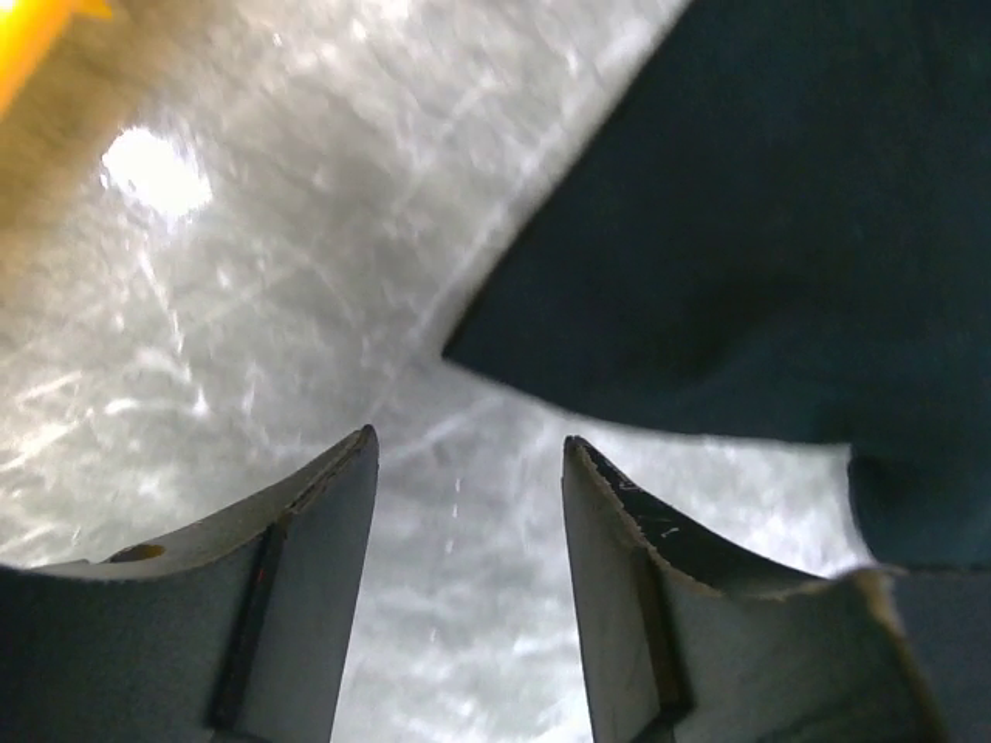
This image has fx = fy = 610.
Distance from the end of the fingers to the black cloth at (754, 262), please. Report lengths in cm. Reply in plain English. The gap between the jaw tips and the black cloth is about 10.4 centimeters.
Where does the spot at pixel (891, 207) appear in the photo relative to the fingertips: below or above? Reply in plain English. The spot at pixel (891, 207) appears above the fingertips in the photo.
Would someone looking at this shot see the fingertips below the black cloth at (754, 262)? Yes.
